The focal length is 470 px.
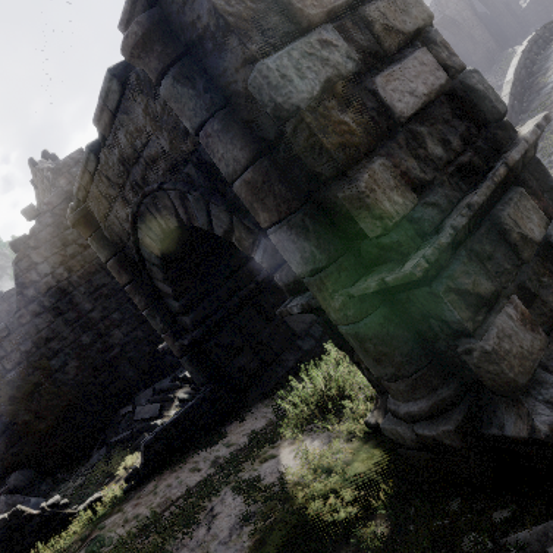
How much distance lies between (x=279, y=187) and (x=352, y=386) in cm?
388

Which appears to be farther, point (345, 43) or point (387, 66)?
point (387, 66)

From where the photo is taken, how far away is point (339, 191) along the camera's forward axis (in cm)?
441

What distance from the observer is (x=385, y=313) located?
4903 millimetres

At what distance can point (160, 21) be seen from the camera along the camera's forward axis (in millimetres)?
4362

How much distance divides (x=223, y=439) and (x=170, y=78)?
610 cm

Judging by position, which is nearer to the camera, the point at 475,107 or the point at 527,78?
the point at 475,107

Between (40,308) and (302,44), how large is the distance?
11787 mm

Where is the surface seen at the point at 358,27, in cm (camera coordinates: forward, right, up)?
(484, 82, 258)

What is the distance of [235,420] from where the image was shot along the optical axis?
888cm

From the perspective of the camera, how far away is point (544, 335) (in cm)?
500

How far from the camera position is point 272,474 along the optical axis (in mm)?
6295

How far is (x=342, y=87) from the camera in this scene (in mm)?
4518

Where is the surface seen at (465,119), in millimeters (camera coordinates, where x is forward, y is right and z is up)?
(5298, 1994, 1714)

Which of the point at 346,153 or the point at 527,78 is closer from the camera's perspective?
the point at 346,153

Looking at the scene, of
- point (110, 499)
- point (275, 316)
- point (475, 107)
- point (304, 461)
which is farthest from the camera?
point (275, 316)

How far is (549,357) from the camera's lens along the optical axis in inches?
194

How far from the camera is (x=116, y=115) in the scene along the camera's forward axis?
6.16 metres

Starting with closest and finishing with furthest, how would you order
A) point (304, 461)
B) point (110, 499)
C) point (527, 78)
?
1. point (304, 461)
2. point (110, 499)
3. point (527, 78)

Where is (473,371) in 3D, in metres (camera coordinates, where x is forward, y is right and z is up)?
(4.86, 1.81, -0.88)

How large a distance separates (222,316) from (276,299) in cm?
144

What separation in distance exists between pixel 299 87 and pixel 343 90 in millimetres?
618

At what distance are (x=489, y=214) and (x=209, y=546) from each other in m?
4.68
